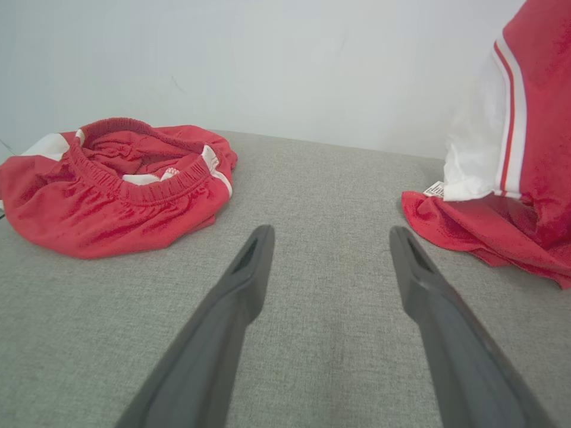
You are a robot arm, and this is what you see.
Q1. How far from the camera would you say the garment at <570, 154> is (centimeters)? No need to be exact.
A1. 17 centimeters

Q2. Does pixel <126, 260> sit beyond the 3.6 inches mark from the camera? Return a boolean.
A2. True

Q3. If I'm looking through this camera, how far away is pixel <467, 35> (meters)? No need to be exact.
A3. 0.46 meters

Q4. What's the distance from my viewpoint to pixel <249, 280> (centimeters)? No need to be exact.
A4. 8 centimeters

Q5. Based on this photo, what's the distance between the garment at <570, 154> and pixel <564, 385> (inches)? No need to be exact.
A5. 6 inches

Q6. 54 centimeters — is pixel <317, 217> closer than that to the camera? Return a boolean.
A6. True

